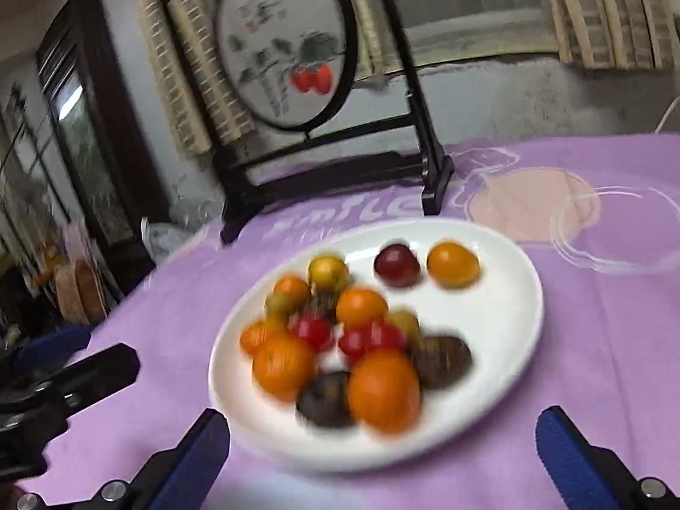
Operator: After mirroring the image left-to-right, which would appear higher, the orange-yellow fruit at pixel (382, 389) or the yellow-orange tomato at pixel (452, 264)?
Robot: The yellow-orange tomato.
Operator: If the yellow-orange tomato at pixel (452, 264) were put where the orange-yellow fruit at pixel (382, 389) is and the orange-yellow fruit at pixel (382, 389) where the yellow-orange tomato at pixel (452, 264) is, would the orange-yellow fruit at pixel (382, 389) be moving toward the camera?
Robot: No.
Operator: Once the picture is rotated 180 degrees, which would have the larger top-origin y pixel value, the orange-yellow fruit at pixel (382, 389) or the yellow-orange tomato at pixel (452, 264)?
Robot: The yellow-orange tomato.
